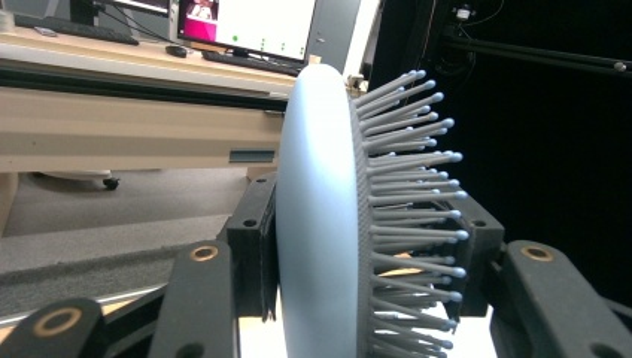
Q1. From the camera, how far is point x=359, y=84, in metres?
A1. Approximately 1.626 m

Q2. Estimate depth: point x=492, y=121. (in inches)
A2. Approximately 46.5 in

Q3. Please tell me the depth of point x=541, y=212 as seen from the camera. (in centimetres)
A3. Approximately 105.5 cm

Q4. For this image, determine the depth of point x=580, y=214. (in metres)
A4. Approximately 0.970 m

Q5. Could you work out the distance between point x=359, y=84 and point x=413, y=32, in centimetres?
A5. Approximately 42.4 cm

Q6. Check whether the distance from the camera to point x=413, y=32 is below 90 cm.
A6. No

